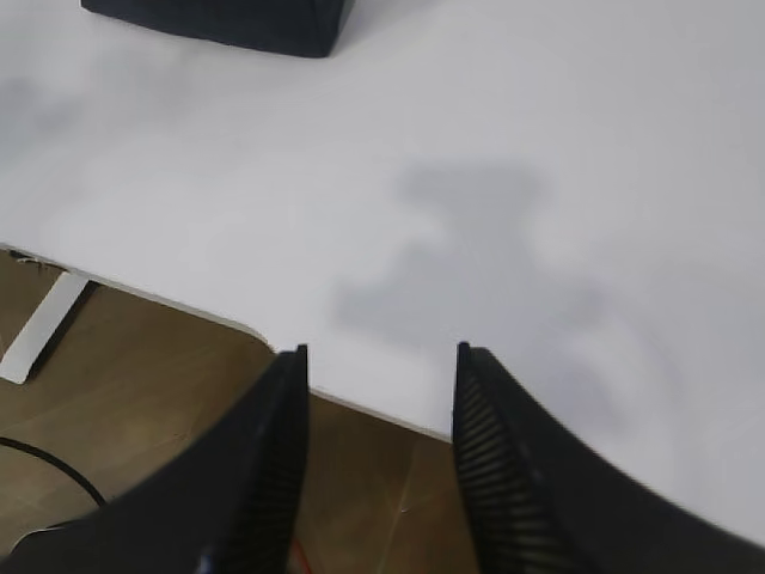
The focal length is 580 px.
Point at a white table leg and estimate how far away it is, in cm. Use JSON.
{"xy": [41, 324], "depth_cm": 122.1}
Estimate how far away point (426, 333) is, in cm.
38.4
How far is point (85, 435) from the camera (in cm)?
115.1
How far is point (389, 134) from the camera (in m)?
0.464
